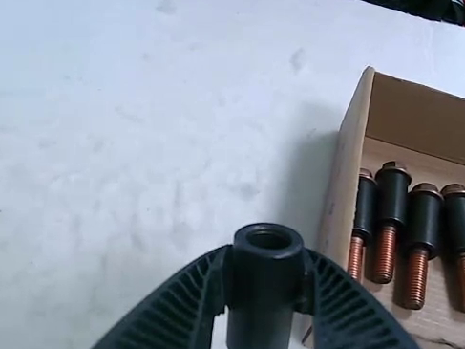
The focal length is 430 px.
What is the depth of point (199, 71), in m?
0.300
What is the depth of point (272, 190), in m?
0.245
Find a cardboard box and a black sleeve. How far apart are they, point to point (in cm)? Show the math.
Cardboard box: pixel (348, 161), depth ≈ 20.8 cm
Black sleeve: pixel (261, 299), depth ≈ 12.4 cm
Gap in the image plane ≈ 6.0 cm
Depth gap = 20.8 − 12.4 = 8.4 cm
Straight-line distance = √(gap in the image plane² + depth gap²) = √(6.0² + 8.4²) = 10.3 cm
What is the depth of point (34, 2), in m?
0.314
